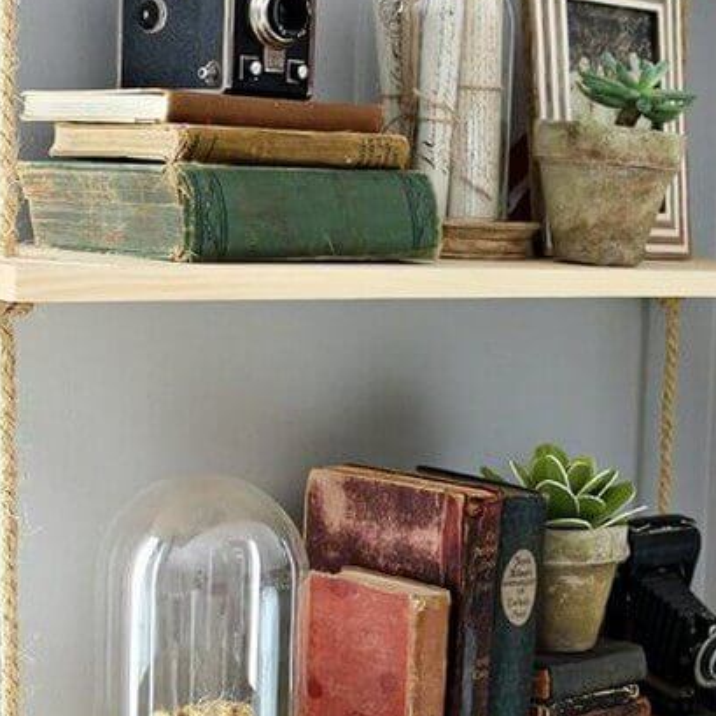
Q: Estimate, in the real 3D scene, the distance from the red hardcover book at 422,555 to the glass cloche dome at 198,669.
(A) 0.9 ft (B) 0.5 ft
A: (B)
